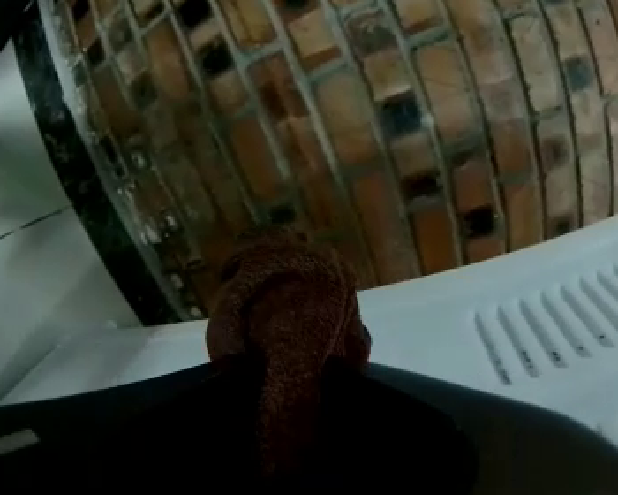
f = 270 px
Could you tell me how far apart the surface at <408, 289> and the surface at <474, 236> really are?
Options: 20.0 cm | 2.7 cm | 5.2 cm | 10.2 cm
20.0 cm

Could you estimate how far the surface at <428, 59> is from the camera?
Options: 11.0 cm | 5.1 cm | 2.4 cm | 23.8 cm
23.8 cm

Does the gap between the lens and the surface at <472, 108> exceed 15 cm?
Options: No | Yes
Yes

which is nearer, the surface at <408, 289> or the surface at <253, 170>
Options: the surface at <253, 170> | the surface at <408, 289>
the surface at <408, 289>

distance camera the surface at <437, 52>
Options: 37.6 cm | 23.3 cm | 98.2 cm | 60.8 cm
23.3 cm

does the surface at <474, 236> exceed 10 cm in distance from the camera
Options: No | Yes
Yes

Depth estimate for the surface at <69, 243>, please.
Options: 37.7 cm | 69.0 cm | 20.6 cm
37.7 cm

